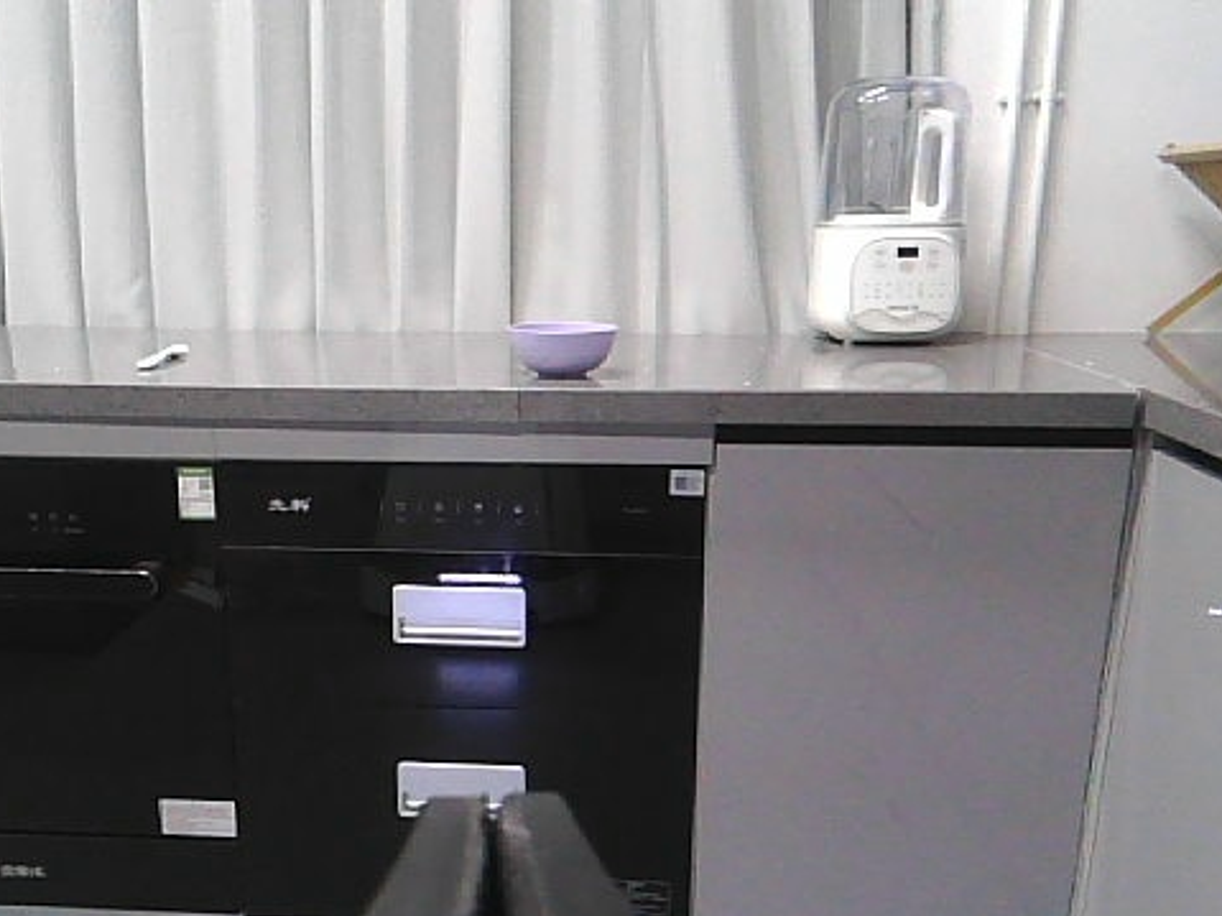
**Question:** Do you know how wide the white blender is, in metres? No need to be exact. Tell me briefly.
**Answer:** In reality, the white blender is 0.2 metres wide.

